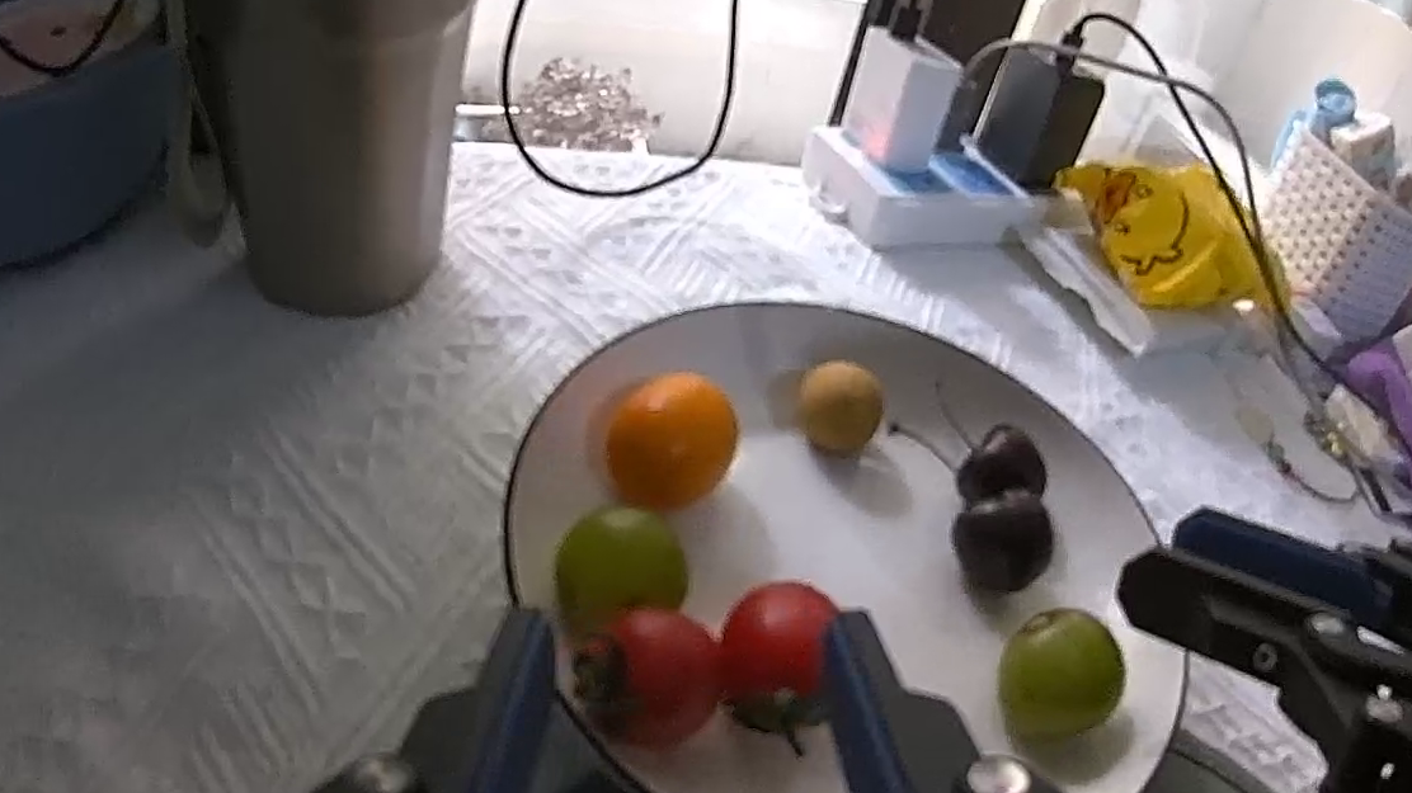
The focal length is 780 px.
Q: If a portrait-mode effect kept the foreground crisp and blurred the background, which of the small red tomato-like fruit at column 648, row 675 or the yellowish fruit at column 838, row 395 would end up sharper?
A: the small red tomato-like fruit
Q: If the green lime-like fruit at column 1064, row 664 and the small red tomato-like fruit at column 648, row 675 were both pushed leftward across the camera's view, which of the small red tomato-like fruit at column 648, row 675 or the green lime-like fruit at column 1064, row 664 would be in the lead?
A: the small red tomato-like fruit
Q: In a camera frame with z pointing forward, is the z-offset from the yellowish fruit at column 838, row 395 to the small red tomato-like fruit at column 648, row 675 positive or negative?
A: negative
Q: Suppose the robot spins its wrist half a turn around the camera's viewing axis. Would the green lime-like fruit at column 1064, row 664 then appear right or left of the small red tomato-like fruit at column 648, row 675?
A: left
